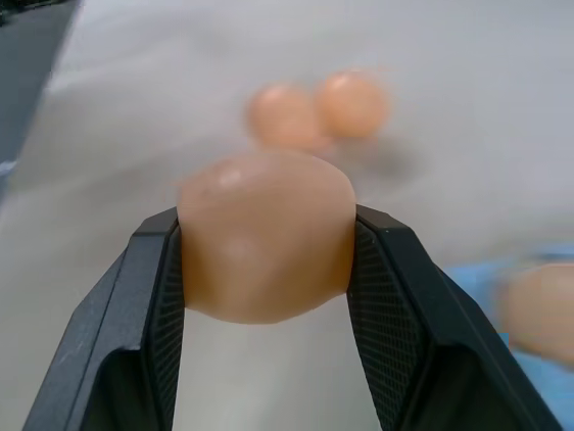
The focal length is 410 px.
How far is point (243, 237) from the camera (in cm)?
8.1
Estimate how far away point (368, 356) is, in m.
0.077
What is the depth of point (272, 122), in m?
0.236
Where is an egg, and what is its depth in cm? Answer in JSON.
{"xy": [269, 217], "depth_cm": 8.2}
